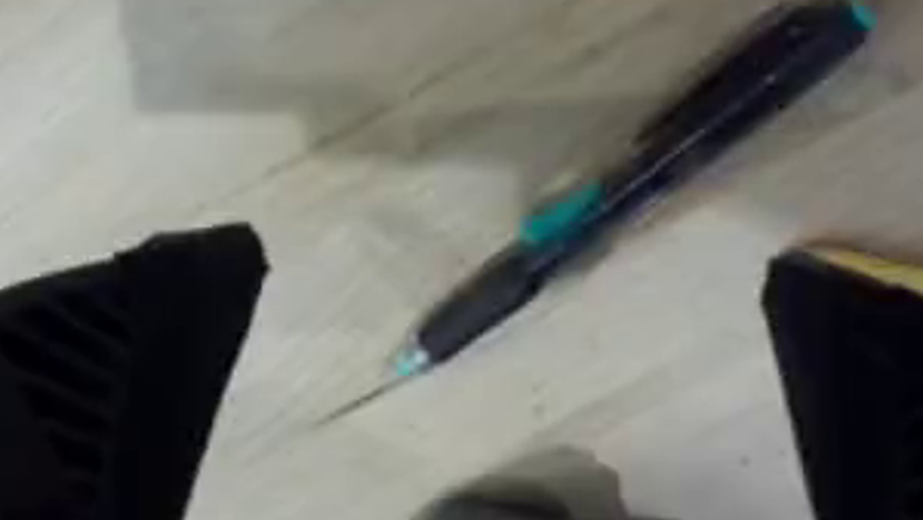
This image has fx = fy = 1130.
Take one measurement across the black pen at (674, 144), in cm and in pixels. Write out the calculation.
True size ~ 14.6 cm
Edges: (389, 378), (851, 0)
Apparent size = sqrt((851 - 389)**2 + (378 - 0)**2) = 597 px
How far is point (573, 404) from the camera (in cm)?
29.7
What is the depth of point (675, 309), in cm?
28.2
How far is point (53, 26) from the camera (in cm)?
24.3
